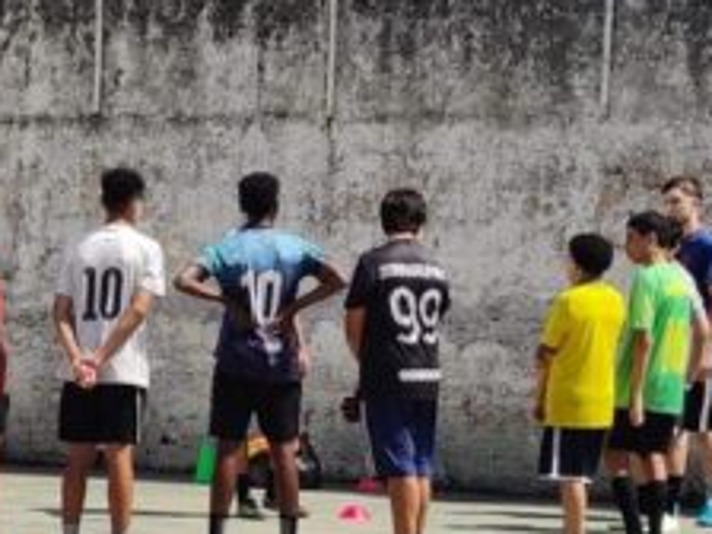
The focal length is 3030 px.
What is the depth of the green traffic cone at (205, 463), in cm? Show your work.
Edges: (208, 437), (201, 484)
True size ~ 29.3 cm
Size in pixels = sqrt((208 - 201)**2 + (484 - 437)**2) = 48 px
Distance = focal length * true size / size in pixels = 3030 * 29.3 / 48 = 1849.6 cm
